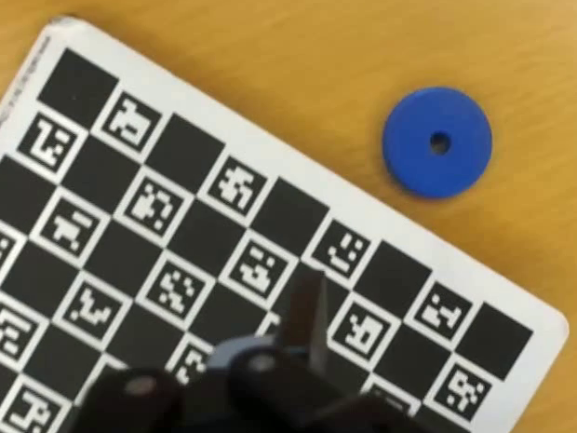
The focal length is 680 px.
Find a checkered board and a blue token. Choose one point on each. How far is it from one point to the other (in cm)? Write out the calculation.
Checkered board: at (133, 221), depth: about 22.7 cm
Blue token: at (436, 128), depth: about 23.1 cm
Offset in the image plane: about 10.6 cm
Depth offset = 23.1 - 22.7 = 0.4 cm
Total distance = sqrt(offset in the image plane^2 + depth offset^2) = sqrt(10.6^2 + 0.4^2) = 10.6 cm
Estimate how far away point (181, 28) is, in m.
0.230
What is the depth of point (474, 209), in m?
0.244
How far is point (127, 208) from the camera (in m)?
0.226
